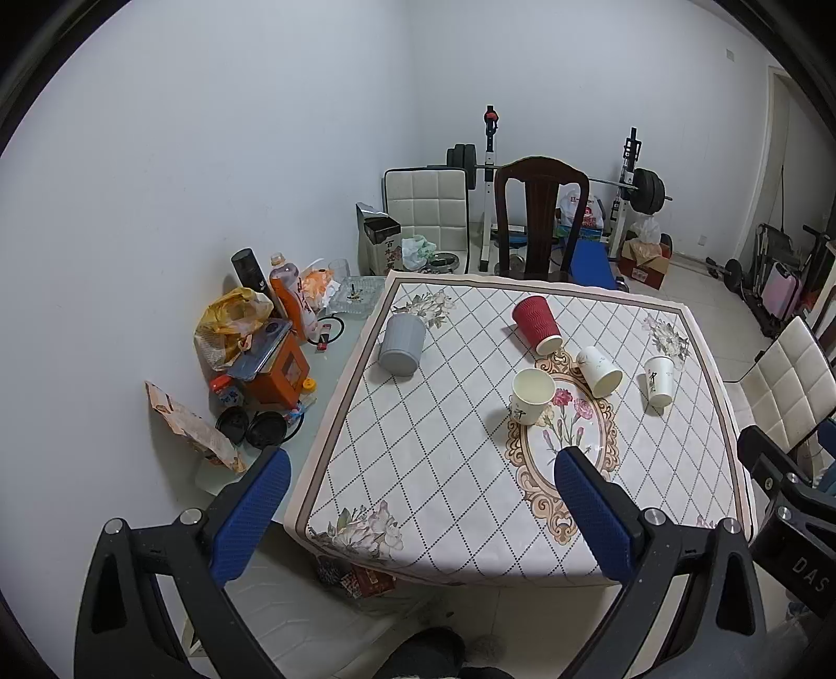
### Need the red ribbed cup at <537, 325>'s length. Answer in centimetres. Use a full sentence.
In the real world, the longest dimension of the red ribbed cup at <537, 325> is about 12.7 centimetres.

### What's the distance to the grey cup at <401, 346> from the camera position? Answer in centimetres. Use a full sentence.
From where the picture was taken, the grey cup at <401, 346> is about 59.9 centimetres away.

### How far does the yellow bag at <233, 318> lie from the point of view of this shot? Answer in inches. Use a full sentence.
Looking through the camera, the yellow bag at <233, 318> is about 22.6 inches away.

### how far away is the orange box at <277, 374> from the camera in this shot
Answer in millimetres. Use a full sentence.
The distance from the camera to the orange box at <277, 374> is 555 millimetres.

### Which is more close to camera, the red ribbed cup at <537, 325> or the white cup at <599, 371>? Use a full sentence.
Measured from the camera, the closer of the red ribbed cup at <537, 325> and the white cup at <599, 371> is the white cup.

